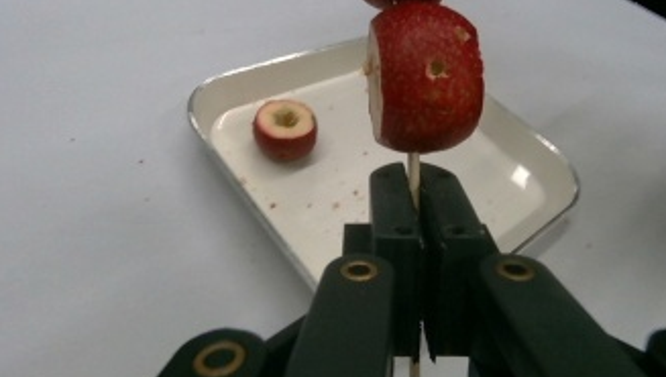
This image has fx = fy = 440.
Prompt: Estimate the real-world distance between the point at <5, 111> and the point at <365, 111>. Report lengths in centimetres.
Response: 17.0 centimetres.

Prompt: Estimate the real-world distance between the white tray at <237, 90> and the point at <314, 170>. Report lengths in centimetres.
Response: 5.9 centimetres.

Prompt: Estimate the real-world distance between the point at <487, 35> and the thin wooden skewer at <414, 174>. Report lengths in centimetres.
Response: 28.2 centimetres.

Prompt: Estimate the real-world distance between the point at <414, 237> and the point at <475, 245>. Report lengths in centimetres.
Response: 1.1 centimetres.

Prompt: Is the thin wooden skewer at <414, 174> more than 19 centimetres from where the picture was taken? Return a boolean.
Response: False

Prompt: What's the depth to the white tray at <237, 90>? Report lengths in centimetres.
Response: 22.5 centimetres.

